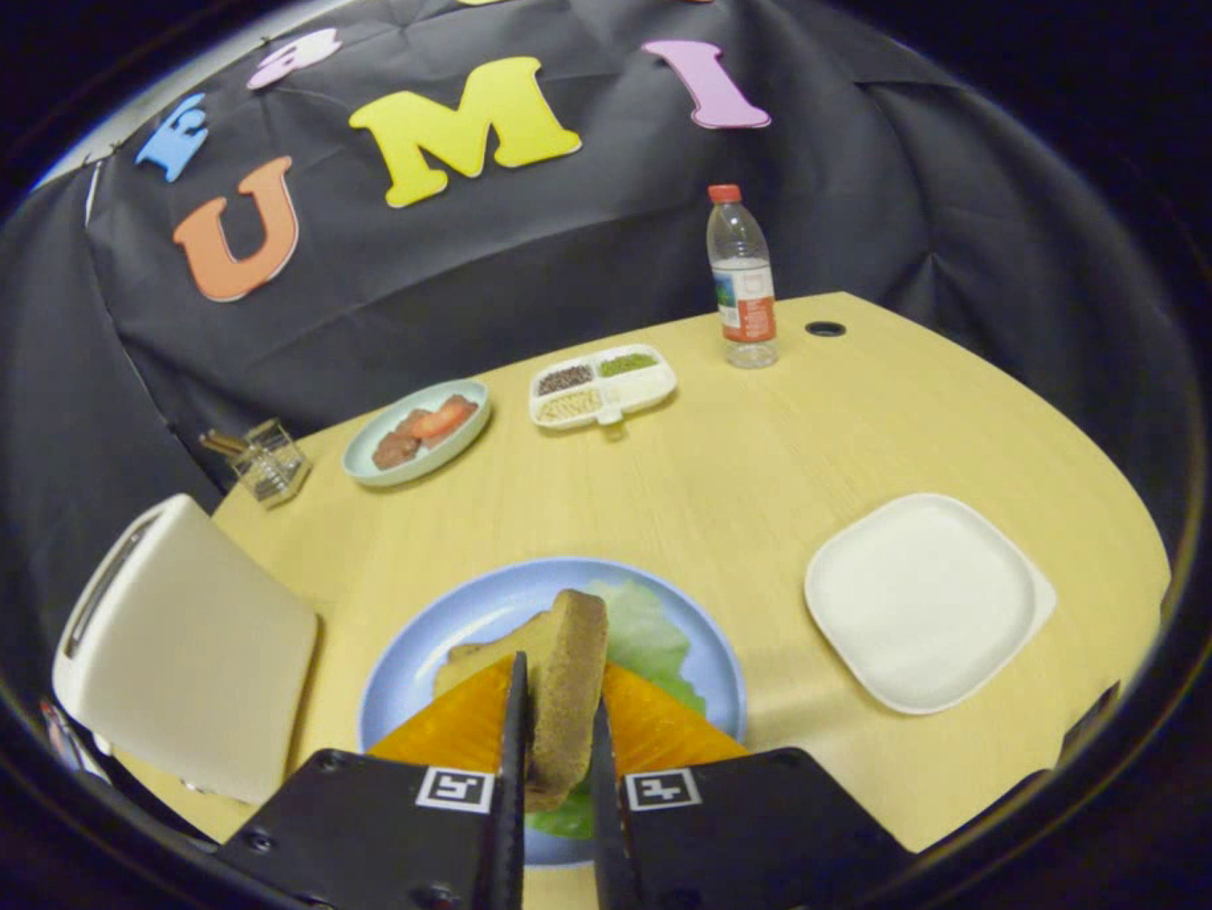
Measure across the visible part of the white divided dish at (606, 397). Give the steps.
Real size ≈ 16.5 cm
Edge pixels: (529, 404), (673, 371)
Size in pixels = √((673 - 529)² + (404 - 371)²) = 148 px
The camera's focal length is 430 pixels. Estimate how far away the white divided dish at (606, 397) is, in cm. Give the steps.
Depth = focal length × real size / size in pixels = 430 × 16.5 / 148 = 47.9 cm
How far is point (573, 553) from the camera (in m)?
0.294
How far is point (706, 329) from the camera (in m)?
0.580
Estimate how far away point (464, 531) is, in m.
0.351
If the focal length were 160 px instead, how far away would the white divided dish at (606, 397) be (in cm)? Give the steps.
Depth = focal length × real size / size in pixels = 160 × 16.5 / 148 = 17.8 cm
